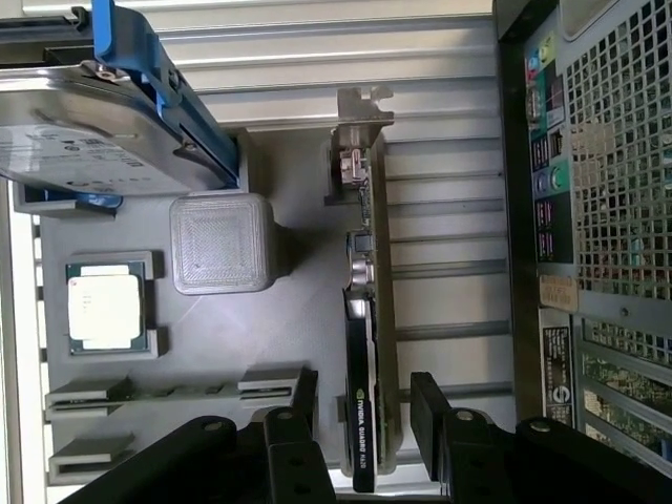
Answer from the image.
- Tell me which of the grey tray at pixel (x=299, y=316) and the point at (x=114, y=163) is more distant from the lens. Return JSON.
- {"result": "grey tray at pixel (x=299, y=316)"}
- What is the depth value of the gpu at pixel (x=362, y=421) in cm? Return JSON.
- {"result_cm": 18.4}
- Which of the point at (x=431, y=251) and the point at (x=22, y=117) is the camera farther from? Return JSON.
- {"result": "point at (x=431, y=251)"}
